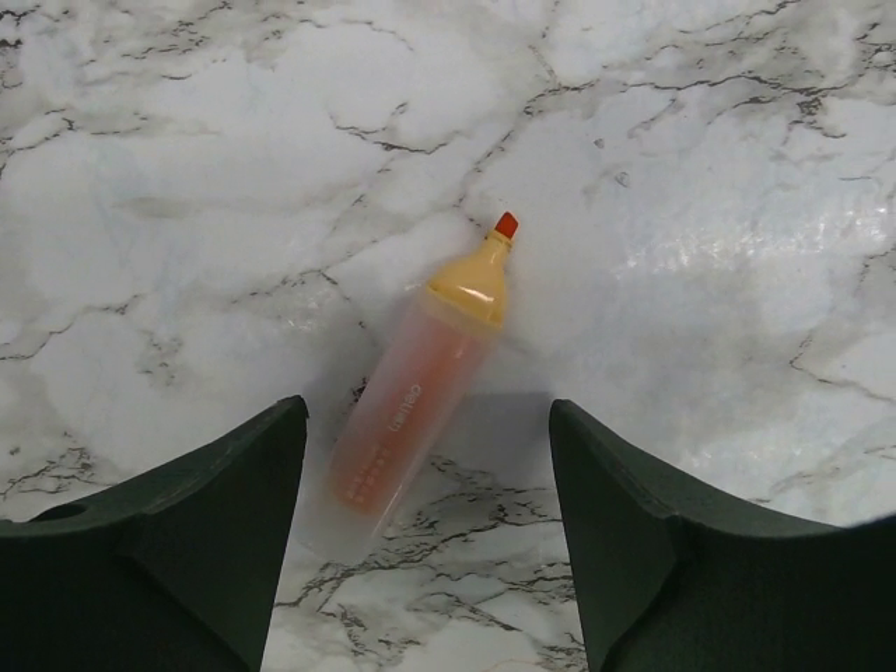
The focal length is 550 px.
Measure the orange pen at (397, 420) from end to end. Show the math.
True span ≈ 11.1 cm
Edge pixels: (323, 553), (512, 217)
Span in the image = sqrt((512 - 323)^2 + (553 - 217)^2) = 386 px
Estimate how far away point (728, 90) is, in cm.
13.8
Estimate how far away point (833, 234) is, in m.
0.144
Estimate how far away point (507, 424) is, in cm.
15.5
